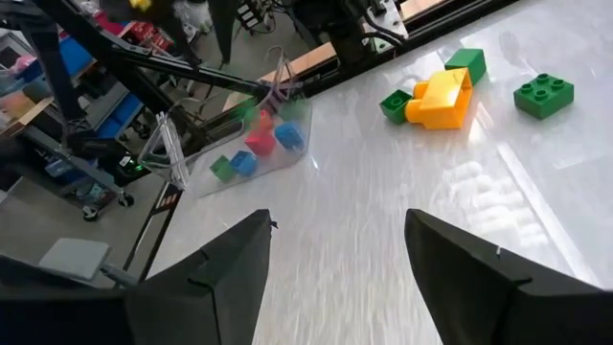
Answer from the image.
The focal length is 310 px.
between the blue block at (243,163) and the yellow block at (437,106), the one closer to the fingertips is the yellow block.
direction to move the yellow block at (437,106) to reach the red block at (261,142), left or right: left
